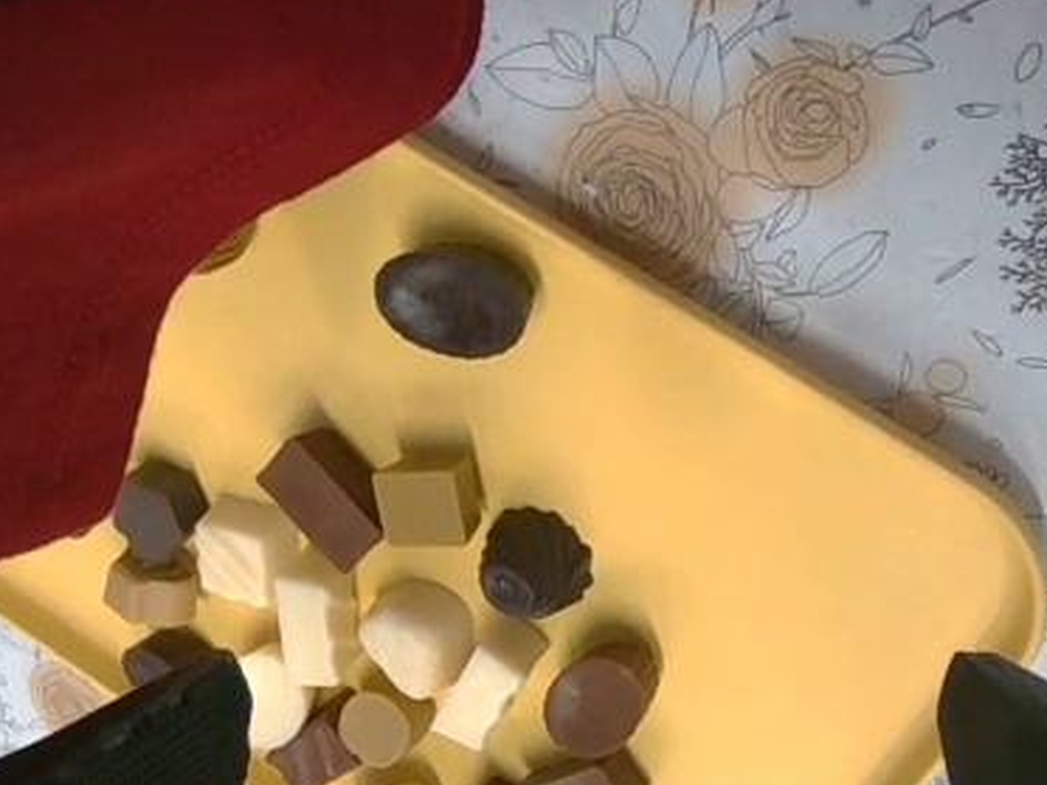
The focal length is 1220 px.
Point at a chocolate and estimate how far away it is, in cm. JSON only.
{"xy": [457, 296], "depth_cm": 27.4}
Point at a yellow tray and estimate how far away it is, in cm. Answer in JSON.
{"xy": [814, 561], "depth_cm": 28.9}
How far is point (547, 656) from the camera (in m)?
0.33
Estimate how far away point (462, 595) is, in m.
0.34
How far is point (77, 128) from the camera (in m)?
0.14
